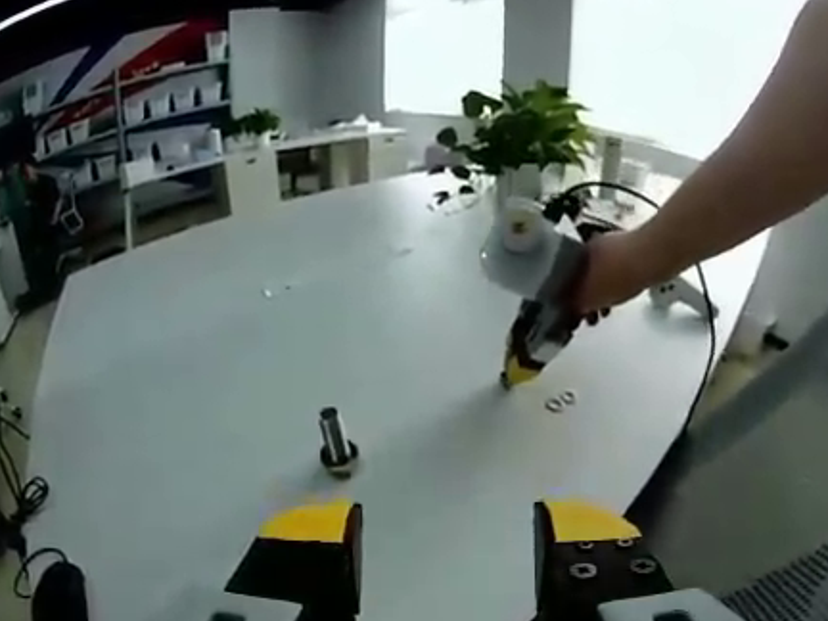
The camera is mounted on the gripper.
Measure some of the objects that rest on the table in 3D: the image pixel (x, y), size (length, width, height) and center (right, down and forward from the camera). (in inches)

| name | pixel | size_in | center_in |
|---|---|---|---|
| metal cylinder | [336, 451] | [0.8, 0.6, 2.6] | [-2.6, 4.5, 12.8] |

